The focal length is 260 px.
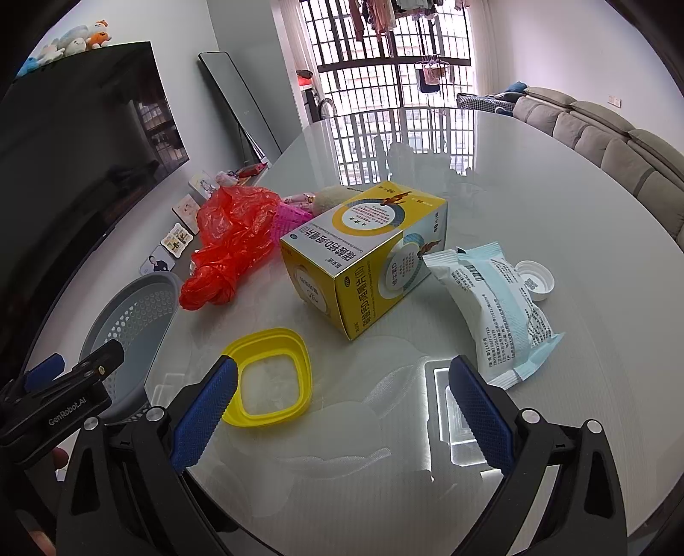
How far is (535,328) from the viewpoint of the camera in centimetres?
14.1

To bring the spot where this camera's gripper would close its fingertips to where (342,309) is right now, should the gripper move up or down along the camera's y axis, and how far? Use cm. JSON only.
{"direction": "up", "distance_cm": 2.5}

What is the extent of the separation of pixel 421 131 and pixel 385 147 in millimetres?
166

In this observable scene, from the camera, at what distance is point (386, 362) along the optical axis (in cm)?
17.5

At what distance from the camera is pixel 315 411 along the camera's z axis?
0.159 metres

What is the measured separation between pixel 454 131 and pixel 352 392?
67.9cm

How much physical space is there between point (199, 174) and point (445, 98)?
3.270 m

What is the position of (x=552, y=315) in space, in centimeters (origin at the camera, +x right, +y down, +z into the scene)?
(17.3, 2.1, 16.7)

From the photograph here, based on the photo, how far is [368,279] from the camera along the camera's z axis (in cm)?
16.4

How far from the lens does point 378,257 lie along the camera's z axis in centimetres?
16.0

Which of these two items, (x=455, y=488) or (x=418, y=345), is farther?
(x=418, y=345)

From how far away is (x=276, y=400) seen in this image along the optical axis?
0.168 meters

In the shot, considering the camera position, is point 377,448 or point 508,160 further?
point 508,160

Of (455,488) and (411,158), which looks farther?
(411,158)

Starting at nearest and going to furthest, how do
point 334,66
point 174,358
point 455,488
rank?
point 455,488 < point 174,358 < point 334,66

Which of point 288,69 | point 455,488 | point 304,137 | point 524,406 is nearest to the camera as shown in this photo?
point 455,488

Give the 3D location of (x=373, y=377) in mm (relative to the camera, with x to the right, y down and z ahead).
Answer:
(20, 58, 169)

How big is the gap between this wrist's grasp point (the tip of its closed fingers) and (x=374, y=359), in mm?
54

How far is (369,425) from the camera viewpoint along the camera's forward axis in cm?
14.7

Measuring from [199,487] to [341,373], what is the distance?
0.448ft

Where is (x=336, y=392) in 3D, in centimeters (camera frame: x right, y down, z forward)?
(-0.5, 6.7, 16.6)

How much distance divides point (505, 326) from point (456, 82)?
162.27 inches

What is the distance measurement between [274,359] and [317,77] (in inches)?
147.91

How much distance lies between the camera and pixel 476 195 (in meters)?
0.308

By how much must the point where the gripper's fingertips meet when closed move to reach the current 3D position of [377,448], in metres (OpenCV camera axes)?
(0.019, 0.057, 0.006)

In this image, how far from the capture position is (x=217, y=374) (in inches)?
3.66

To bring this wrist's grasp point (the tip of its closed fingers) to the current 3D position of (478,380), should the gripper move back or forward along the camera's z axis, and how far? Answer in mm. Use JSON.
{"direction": "back", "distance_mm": 44}
